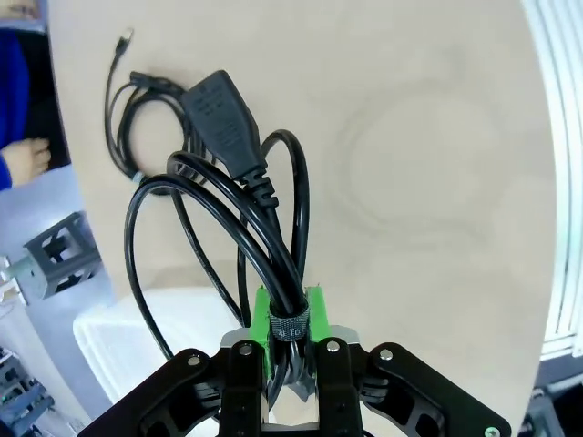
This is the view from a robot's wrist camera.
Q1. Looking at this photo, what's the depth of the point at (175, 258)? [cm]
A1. Depth: 40.6cm.

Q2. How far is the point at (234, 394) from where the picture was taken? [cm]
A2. The point at (234, 394) sits about 8.5cm away.

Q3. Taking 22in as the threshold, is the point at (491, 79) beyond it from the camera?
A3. No

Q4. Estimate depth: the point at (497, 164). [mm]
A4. 271mm or so.

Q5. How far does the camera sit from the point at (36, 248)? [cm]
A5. It's about 133.9cm away.

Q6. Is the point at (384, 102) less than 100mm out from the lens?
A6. No

